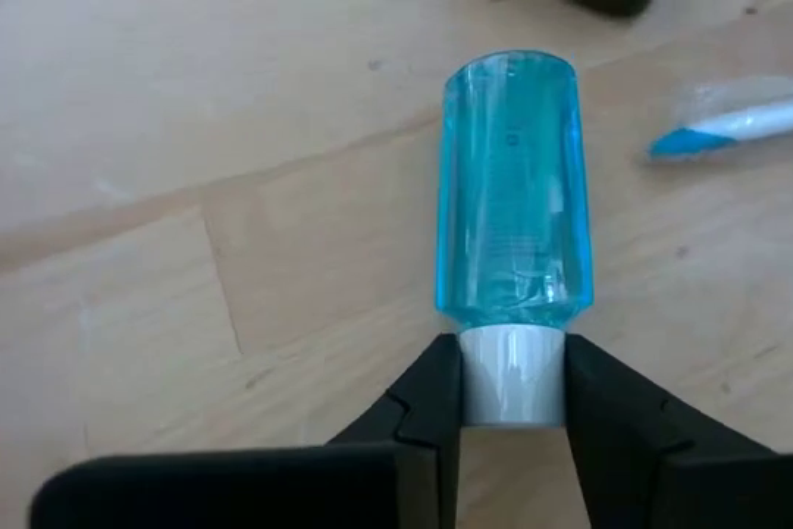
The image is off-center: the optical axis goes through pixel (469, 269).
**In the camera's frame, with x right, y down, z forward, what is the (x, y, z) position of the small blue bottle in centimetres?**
(0.9, -0.9, 10.3)

